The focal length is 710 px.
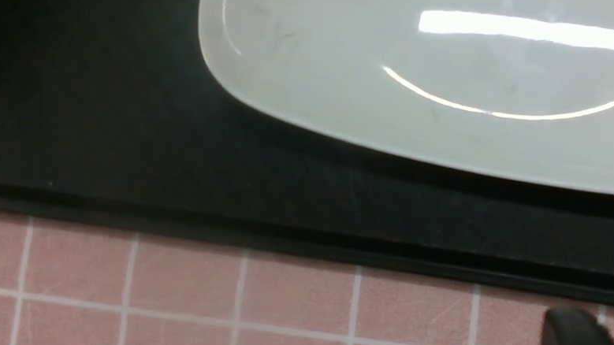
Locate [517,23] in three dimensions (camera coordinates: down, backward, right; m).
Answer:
(-0.061, -0.285, 0.086)

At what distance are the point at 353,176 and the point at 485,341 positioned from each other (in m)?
0.086

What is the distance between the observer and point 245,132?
0.309 m

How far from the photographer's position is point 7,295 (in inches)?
12.86

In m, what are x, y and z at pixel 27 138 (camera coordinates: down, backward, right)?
(-0.015, -0.328, -0.121)

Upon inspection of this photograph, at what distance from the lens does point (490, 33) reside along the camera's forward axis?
0.941 feet

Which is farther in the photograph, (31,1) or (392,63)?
(31,1)

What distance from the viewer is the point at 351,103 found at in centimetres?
29.0

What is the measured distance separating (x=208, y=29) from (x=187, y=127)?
4.5 centimetres

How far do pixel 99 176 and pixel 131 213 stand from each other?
0.92 inches

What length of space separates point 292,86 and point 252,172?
0.041 metres

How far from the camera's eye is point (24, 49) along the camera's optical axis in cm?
33.3

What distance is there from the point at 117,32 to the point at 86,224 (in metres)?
0.085

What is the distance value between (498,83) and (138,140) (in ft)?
0.509

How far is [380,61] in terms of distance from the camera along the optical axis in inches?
11.60

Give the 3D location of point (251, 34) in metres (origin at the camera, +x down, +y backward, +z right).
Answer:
(-0.057, -0.299, -0.023)

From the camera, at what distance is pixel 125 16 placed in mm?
324

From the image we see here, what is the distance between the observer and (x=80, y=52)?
12.87 inches

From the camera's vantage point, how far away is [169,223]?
11.94 inches

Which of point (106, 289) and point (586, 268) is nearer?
point (586, 268)

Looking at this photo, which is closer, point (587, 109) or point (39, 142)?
point (587, 109)
